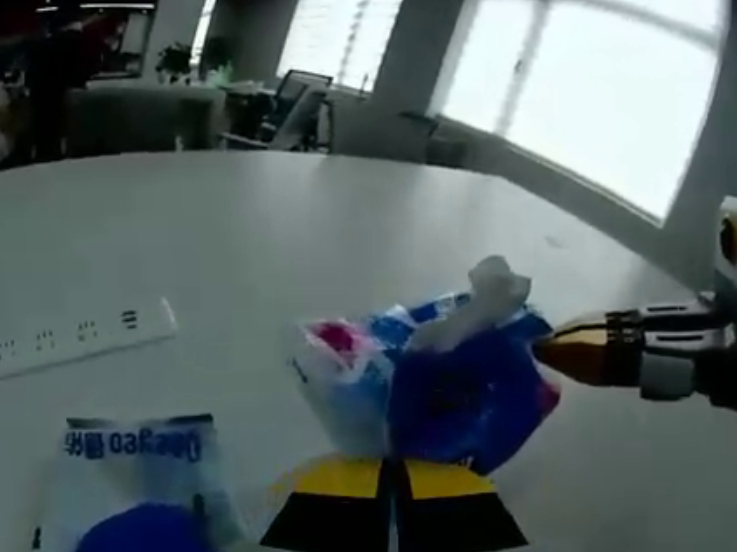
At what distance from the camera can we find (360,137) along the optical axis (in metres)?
1.38

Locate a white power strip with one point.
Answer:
(41, 346)

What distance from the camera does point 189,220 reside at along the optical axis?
1.440ft

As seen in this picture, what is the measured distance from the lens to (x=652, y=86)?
1.24 meters

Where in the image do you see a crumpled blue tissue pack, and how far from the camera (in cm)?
[454, 383], 13.2 cm

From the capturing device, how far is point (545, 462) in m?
0.23

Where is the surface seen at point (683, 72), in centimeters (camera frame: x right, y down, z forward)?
(146.8, -100.7, 107.9)

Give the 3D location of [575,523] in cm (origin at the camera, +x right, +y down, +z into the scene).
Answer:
(13.8, 17.4, 18.5)

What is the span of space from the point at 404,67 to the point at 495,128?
2.858 ft

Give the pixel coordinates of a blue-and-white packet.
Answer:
(133, 524)

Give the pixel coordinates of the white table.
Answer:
(219, 233)

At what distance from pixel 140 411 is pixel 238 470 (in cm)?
8.4

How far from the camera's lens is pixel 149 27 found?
10.865ft

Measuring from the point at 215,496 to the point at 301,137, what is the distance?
1.86m

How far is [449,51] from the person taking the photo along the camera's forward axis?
6.797 feet

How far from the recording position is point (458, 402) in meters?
0.13

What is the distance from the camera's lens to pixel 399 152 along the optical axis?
1459mm

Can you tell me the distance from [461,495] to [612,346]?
0.421 ft

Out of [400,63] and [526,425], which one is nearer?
[526,425]

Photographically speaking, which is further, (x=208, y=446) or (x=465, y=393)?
(x=208, y=446)

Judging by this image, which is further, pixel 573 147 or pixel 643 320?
pixel 573 147
